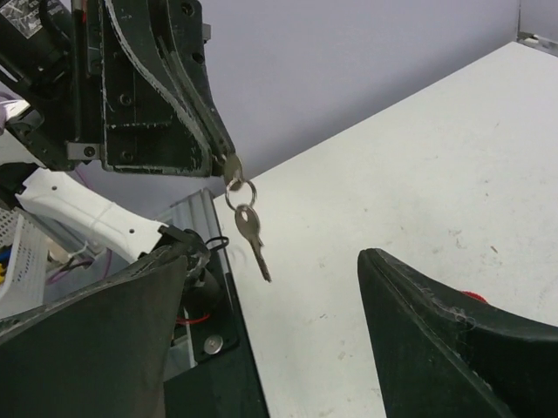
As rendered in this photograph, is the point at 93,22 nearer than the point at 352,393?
Yes

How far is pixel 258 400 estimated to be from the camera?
0.470m

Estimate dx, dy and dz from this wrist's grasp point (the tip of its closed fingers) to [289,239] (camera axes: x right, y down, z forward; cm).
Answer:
(2.1, 3.4, 48.9)

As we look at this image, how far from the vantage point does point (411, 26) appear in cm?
74.2

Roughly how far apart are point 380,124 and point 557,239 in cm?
38.5

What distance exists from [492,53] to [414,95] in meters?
0.184

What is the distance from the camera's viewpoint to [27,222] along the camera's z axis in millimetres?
762

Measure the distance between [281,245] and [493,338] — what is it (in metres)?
0.578

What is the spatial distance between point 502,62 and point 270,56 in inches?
18.21

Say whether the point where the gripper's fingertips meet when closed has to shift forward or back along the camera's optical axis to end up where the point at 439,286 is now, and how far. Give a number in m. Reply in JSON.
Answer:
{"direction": "back", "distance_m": 0.049}

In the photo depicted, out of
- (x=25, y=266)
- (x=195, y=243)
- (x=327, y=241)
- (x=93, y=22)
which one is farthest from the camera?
(x=25, y=266)

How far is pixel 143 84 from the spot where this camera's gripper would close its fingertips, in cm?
11.9

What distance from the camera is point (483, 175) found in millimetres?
576

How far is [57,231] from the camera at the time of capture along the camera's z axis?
744 mm

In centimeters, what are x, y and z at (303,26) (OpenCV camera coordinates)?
(4.5, -33.2, 68.6)

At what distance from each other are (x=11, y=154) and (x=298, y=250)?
0.406 m

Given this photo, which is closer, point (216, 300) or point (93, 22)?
point (93, 22)

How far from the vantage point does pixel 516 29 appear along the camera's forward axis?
0.811m

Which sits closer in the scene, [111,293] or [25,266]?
[111,293]

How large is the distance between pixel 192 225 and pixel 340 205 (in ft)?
0.995

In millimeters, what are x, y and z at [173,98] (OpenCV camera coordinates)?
(-48, -50, 172)

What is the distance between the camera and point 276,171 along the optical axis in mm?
780

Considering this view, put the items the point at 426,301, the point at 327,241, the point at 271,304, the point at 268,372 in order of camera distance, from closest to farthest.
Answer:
1. the point at 426,301
2. the point at 268,372
3. the point at 271,304
4. the point at 327,241

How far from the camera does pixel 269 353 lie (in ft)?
1.676

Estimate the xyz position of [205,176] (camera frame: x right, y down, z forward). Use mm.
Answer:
(-32, -14, 164)

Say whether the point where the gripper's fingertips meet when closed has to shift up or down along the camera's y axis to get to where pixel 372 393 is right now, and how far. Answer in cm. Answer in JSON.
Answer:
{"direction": "down", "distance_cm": 19.1}

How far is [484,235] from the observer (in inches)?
19.99
